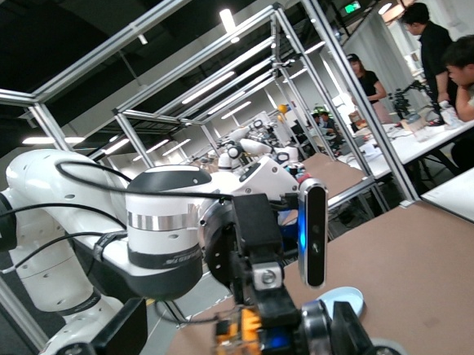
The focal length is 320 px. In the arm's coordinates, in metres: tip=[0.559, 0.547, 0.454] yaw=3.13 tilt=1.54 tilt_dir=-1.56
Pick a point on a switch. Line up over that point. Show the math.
Switch: pixel (243, 348)
Going straight down, the gripper lands: below the picture
Gap right in the picture: about -0.047 m
Gap up in the picture: about 0.083 m
Picture right, in the arm's axes = (cos(yaw), sin(yaw)) = (cos(3.13), sin(3.13)) = (-1.000, 0.012)
Picture up, in the arm's axes = (-sin(yaw), cos(yaw)) = (-0.012, -1.000)
Move = gap right * picture right + gap up * picture up = -0.047 * (-1.000, 0.012) + 0.083 * (-0.012, -1.000) = (0.046, -0.084) m
Goal = tip + move = (0.559, 0.547) + (0.046, -0.084) = (0.605, 0.463) m
Distance to move = sqrt(0.046^2 + (-0.084)^2) = 0.096 m
Lined up to begin with (within 0.02 m)? 0.096 >= 0.02, so no
